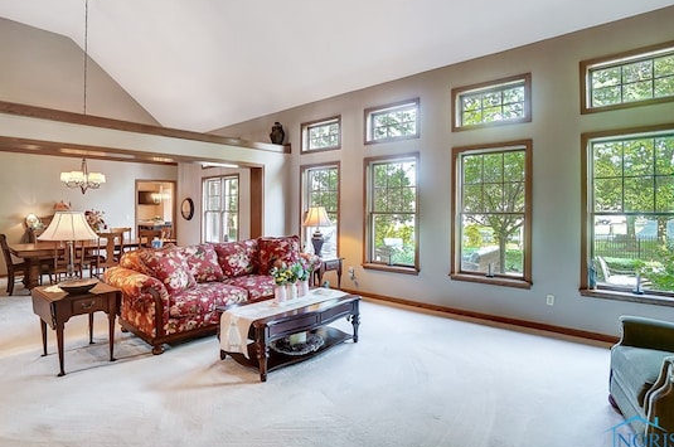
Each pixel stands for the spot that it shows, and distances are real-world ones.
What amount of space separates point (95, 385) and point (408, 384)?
251 centimetres

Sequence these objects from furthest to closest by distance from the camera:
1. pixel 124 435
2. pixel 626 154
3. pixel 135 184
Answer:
pixel 135 184 > pixel 626 154 > pixel 124 435

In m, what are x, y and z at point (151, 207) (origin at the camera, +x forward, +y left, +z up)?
(12.09, 6.08, 0.56)

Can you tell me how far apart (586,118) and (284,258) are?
13.1 ft

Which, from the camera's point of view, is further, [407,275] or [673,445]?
[407,275]

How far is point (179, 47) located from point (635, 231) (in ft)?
24.0

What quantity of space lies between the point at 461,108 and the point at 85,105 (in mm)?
7841

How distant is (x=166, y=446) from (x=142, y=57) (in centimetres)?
736

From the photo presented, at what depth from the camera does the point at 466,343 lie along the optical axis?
3913 millimetres

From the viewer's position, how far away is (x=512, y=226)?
15.0 ft

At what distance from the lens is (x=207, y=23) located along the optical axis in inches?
224

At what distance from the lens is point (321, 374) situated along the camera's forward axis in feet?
10.4

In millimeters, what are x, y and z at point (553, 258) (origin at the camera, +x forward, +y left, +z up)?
(4204, -2507, -402)

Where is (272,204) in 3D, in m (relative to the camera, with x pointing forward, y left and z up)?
(6.87, 1.20, 0.37)

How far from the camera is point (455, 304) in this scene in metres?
4.98

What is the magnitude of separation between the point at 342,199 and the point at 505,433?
4.33 m

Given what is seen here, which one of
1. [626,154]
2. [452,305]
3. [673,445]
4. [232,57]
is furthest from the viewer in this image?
[232,57]

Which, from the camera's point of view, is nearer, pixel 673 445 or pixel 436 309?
pixel 673 445

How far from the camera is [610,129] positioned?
379 cm

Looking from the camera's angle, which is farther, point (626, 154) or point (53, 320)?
point (626, 154)

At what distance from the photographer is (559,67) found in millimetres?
4051

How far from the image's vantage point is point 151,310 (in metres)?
3.64

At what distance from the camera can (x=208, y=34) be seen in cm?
591
